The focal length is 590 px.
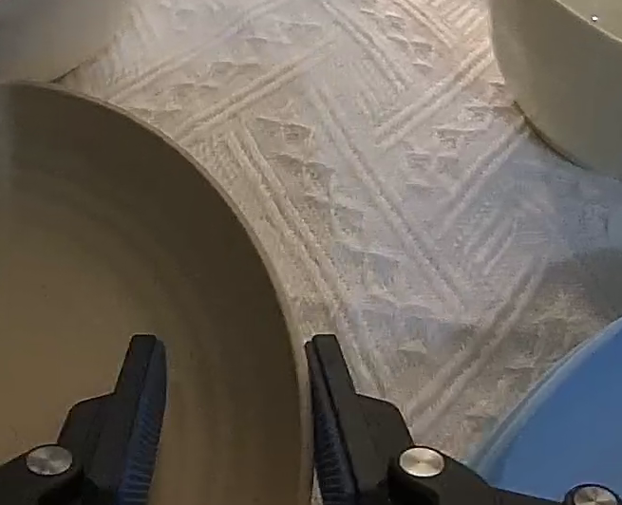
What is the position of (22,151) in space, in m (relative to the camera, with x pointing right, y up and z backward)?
(-0.079, 0.027, -0.145)

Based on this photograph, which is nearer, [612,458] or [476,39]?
[612,458]

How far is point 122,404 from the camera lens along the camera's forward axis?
0.302 feet

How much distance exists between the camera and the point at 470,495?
75 millimetres

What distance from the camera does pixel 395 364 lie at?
0.475ft

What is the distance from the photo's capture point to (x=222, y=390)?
0.121 m

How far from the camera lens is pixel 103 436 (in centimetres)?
8.3

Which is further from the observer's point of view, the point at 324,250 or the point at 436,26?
the point at 436,26

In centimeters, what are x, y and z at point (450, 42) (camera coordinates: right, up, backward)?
(5.6, 7.9, -21.1)

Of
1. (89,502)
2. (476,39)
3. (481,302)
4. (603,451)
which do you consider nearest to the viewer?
(89,502)

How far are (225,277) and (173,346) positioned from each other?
0.021 m

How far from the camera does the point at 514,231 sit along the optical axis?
6.62 inches

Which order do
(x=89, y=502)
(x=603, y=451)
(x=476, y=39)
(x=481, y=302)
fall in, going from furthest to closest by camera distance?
(x=476, y=39) > (x=481, y=302) > (x=603, y=451) > (x=89, y=502)

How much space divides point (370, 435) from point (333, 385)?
0.014 meters

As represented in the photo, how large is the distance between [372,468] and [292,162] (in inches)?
4.41

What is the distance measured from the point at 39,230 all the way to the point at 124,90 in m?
0.065

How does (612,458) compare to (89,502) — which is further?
(612,458)

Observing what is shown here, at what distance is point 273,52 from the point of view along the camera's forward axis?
200mm

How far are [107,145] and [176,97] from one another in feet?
0.170

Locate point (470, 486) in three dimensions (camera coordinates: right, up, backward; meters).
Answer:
(0.023, -0.033, -0.077)

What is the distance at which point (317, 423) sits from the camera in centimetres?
9.8

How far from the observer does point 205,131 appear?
17.8 centimetres

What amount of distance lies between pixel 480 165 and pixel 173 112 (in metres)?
0.101
